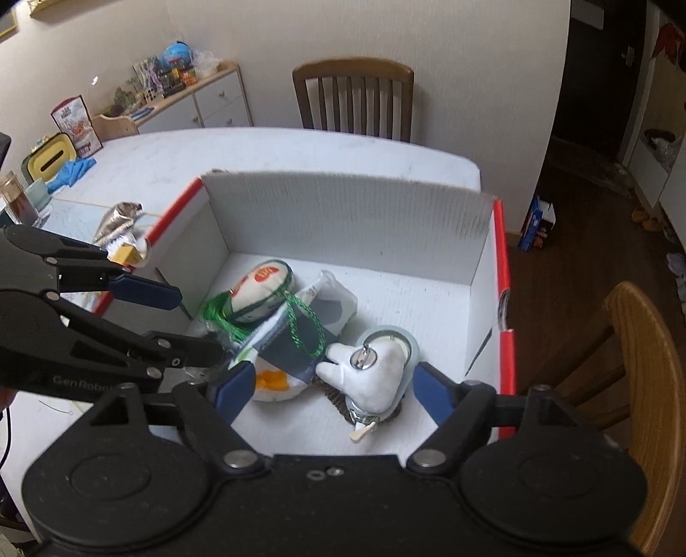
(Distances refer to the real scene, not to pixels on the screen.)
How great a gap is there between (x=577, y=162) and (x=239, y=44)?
7.738ft

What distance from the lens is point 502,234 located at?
0.197 meters

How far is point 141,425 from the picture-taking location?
0.199ft

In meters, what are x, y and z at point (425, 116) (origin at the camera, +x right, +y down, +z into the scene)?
(0.342, -0.670, 1.054)

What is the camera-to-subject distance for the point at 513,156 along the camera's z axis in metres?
1.022

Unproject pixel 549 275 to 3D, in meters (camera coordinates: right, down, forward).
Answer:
(0.969, -0.078, 1.220)

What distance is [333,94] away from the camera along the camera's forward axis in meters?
1.053

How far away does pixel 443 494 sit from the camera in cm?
4.7

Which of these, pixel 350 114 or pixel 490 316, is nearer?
pixel 490 316

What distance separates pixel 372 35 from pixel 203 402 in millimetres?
1239

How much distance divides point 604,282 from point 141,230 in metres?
1.782

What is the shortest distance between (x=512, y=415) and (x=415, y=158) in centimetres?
46.3

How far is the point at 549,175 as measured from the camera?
170.7cm

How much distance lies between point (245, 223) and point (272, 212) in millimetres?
39

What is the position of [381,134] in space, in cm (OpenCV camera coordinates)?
(17.6, -61.0, 112.0)

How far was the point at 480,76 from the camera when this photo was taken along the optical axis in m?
0.839

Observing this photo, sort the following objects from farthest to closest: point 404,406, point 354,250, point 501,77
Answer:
point 501,77, point 354,250, point 404,406

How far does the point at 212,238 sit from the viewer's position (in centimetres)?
32.7

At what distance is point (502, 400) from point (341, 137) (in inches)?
21.67

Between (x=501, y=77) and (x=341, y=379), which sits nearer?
(x=341, y=379)

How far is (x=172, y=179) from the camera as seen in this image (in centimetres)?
52.2

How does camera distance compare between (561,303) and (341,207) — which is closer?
(341,207)

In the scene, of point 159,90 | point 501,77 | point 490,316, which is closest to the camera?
point 490,316
